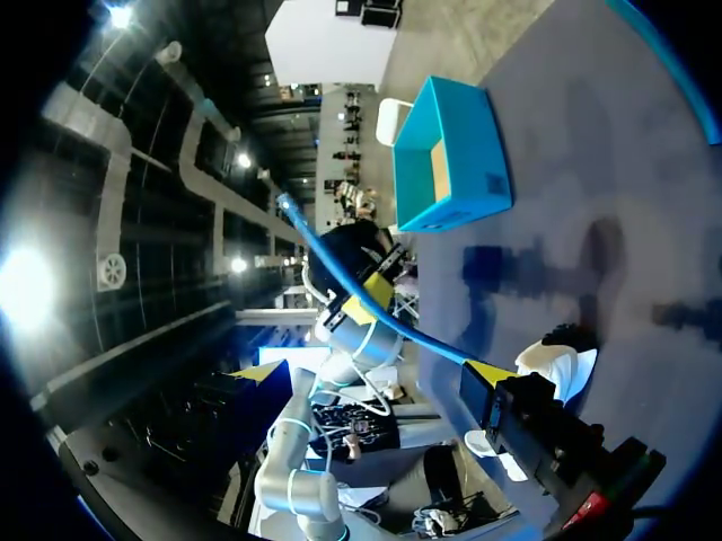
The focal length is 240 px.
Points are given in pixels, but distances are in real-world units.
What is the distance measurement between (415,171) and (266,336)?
24.085 ft

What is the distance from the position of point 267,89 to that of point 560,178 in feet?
25.85

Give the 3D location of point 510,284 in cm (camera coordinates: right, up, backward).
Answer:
(26.4, -1.5, -41.7)

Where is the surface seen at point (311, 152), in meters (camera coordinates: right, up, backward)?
(-2.220, 4.270, -7.131)

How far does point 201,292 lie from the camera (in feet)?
16.96

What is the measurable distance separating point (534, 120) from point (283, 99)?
8.02m

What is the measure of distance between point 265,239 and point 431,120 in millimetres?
8016

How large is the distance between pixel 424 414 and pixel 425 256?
126.3 centimetres

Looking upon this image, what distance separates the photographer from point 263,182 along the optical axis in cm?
714.8

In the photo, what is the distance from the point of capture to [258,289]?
7.12m

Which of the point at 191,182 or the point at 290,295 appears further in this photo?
the point at 290,295

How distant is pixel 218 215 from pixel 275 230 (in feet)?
7.28

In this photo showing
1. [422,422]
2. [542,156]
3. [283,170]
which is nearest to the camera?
[542,156]

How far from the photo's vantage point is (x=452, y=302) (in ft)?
2.21

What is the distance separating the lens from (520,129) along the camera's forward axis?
316mm

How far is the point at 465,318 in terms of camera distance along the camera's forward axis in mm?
605

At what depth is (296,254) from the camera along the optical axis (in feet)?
25.06

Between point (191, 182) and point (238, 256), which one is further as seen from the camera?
point (238, 256)

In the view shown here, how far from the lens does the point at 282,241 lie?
24.915ft

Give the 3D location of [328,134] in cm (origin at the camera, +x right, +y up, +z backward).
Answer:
(-151.5, 451.6, -644.2)

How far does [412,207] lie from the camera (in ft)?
2.38

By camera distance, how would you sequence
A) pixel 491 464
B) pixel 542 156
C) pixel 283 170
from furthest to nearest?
pixel 283 170 → pixel 491 464 → pixel 542 156

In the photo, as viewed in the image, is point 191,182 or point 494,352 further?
point 191,182
